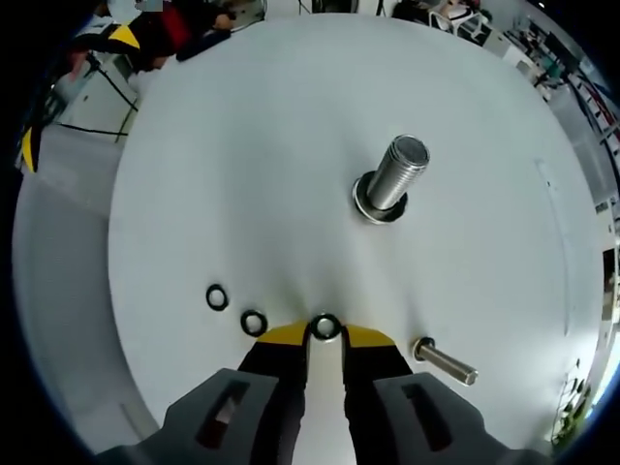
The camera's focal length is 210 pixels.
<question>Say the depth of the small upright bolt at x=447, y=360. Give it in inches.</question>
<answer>I'd estimate 3.1 in.</answer>
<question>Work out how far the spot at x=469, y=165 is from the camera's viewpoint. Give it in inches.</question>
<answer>Roughly 5.8 in from the viewpoint.</answer>
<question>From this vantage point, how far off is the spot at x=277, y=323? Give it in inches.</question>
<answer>I'd estimate 4.8 in.</answer>
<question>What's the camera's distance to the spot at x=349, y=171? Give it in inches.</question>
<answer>I'd say 5.6 in.</answer>
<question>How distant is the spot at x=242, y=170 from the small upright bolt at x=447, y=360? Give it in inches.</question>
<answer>That's roughly 7.2 in.</answer>
